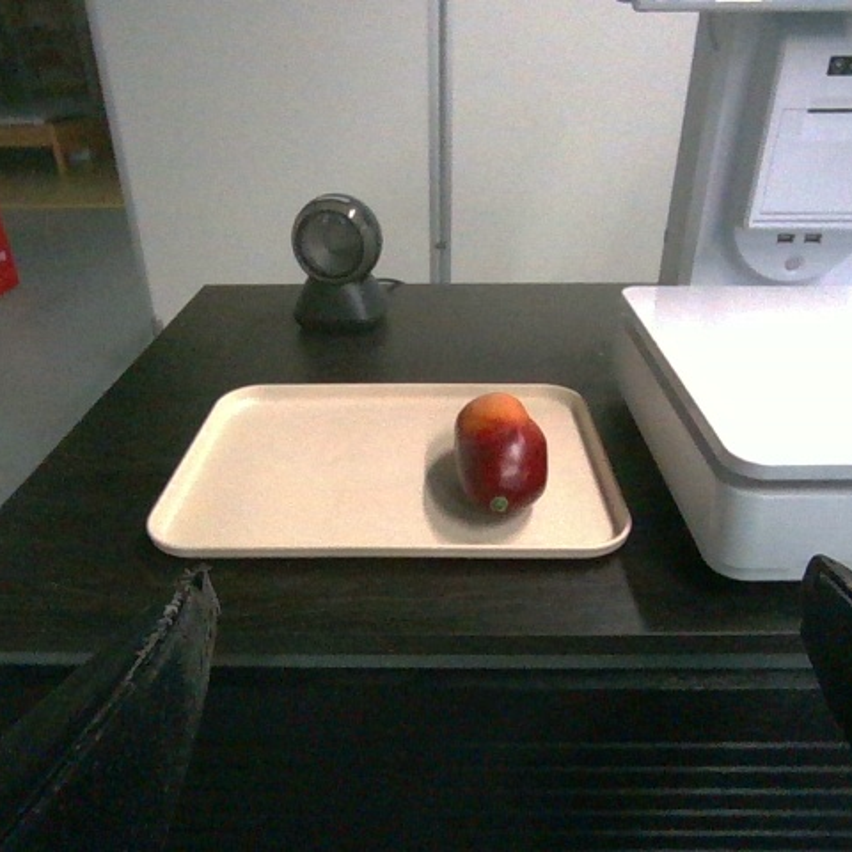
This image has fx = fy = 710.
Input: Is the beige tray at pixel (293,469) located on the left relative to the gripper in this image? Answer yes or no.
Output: Yes.
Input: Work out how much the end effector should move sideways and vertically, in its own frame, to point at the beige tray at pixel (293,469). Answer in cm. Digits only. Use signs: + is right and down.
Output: [-11.3, 21.0]
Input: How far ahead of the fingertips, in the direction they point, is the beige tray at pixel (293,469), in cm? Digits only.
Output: 36.0
